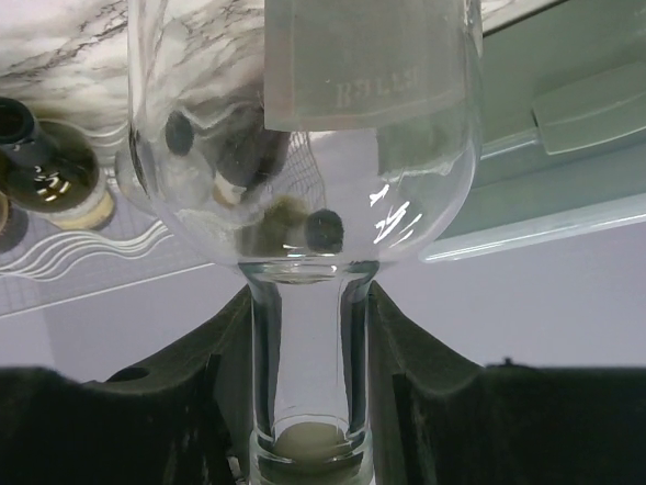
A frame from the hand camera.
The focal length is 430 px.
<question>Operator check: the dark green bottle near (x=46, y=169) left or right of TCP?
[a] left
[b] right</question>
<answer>a</answer>
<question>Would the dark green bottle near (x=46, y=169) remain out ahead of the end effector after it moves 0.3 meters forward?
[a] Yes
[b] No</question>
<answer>b</answer>
